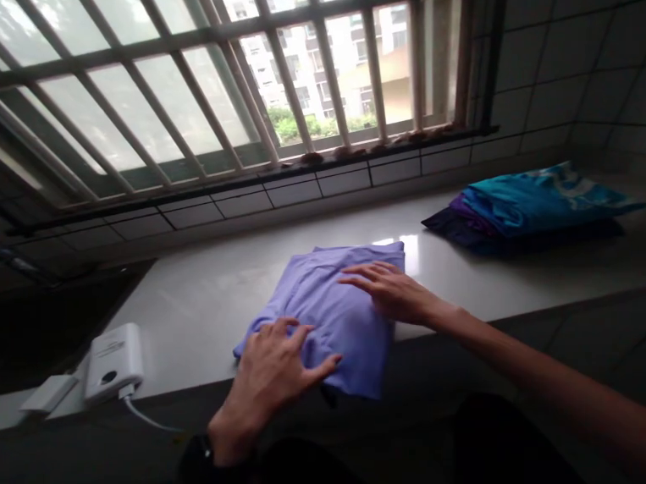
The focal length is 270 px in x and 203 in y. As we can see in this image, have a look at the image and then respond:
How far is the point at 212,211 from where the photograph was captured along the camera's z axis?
0.760 meters

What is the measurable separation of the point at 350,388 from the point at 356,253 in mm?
298

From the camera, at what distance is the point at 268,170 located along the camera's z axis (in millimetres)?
694

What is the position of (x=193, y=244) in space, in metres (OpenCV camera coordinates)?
(-0.361, 0.007, 0.738)

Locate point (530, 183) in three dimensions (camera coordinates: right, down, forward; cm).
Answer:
(37.0, -13.9, 47.2)

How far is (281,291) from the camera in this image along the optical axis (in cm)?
50.0

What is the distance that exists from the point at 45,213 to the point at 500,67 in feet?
4.013

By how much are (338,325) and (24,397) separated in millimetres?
492

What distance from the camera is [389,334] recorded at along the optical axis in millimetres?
386

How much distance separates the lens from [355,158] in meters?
0.699

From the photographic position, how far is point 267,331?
1.137ft

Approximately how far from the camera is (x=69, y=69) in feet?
1.608

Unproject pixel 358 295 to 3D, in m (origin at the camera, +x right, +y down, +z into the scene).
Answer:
(0.060, 0.118, 0.453)

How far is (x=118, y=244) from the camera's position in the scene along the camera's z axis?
75.6 centimetres

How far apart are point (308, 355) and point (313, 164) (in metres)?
0.576

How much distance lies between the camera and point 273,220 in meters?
0.739
